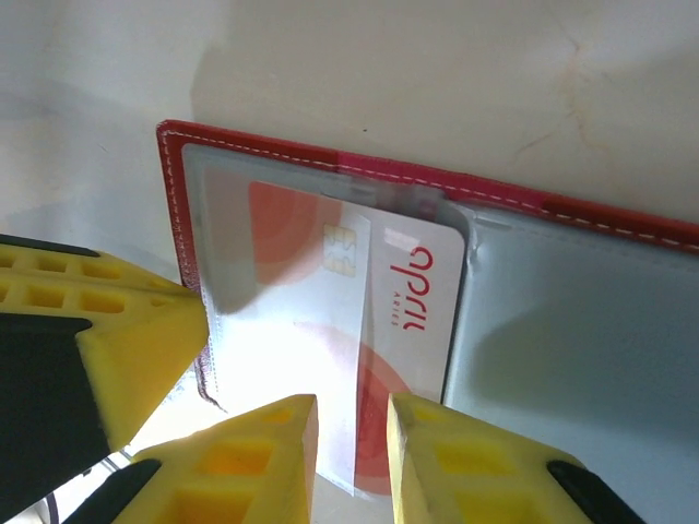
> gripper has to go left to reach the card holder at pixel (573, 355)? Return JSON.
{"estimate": false}
